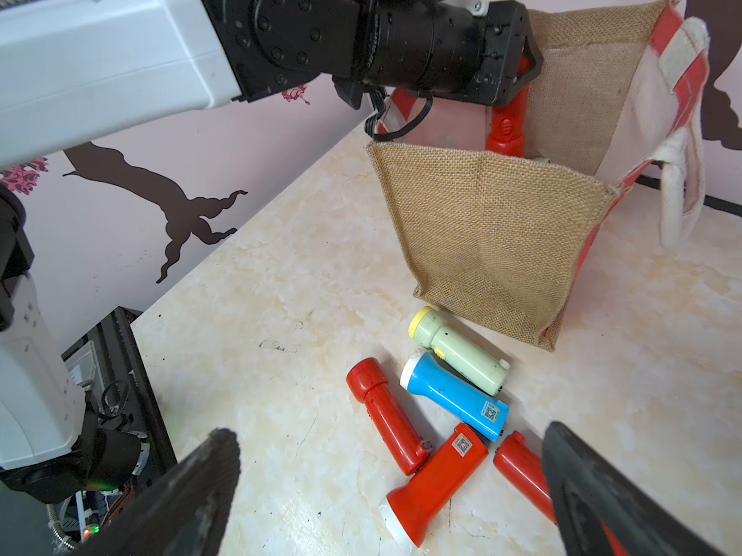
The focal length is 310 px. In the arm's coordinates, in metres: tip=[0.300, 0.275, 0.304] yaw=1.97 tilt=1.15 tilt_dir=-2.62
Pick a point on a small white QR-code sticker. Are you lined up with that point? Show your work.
Small white QR-code sticker: pixel (461, 445)
Spot straight below the gripper: (462, 506)
Gap right in the image ≈ 0.007 m
Gap up in the image ≈ 0.046 m
Image right, in the arm's axes = (cos(yaw), sin(yaw)) = (cos(1.97), sin(1.97)) = (-0.389, 0.921)
Image up, in the arm's axes = (-sin(yaw), cos(yaw)) = (-0.921, -0.389)
Move = gap right * image right + gap up * image up = 0.007 * (-0.389, 0.921) + 0.046 * (-0.921, -0.389) = (-0.045, -0.011) m
New position = tip + move = (0.300, 0.275) + (-0.045, -0.011) = (0.255, 0.264) m
Distance to move = sqrt((-0.045)^2 + (-0.011)^2) = 0.046 m
Lined up (within 0.02 m)? 0.046 >= 0.02, so no
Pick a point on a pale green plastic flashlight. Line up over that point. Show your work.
Pale green plastic flashlight: pixel (486, 371)
Spot straight below the gripper: (462, 506)
Gap right in the image ≈ 0.043 m
Gap up in the image ≈ 0.112 m
Image right, in the arm's axes = (cos(yaw), sin(yaw)) = (cos(1.97), sin(1.97)) = (-0.389, 0.921)
Image up, in the arm's axes = (-sin(yaw), cos(yaw)) = (-0.921, -0.389)
Move = gap right * image right + gap up * image up = 0.043 * (-0.389, 0.921) + 0.112 * (-0.921, -0.389) = (-0.120, -0.004) m
New position = tip + move = (0.300, 0.275) + (-0.120, -0.004) = (0.180, 0.271) m
Distance to move = sqrt((-0.120)^2 + (-0.004)^2) = 0.120 m
Lined up before moving (within 0.02 m)? 0.120 >= 0.02, so no
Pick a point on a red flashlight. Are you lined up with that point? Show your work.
Red flashlight: pixel (368, 383)
Spot straight below the gripper: (462, 506)
Gap right in the image ≈ -0.091 m
Gap up in the image ≈ 0.108 m
Image right, in the arm's axes = (cos(yaw), sin(yaw)) = (cos(1.97), sin(1.97)) = (-0.389, 0.921)
Image up, in the arm's axes = (-sin(yaw), cos(yaw)) = (-0.921, -0.389)
Move = gap right * image right + gap up * image up = -0.091 * (-0.389, 0.921) + 0.108 * (-0.921, -0.389) = (-0.064, -0.126) m
New position = tip + move = (0.300, 0.275) + (-0.064, -0.126) = (0.236, 0.149) m
Distance to move = sqrt((-0.064)^2 + (-0.126)^2) = 0.141 m
Lined up (within 0.02 m)? 0.141 >= 0.02, so no
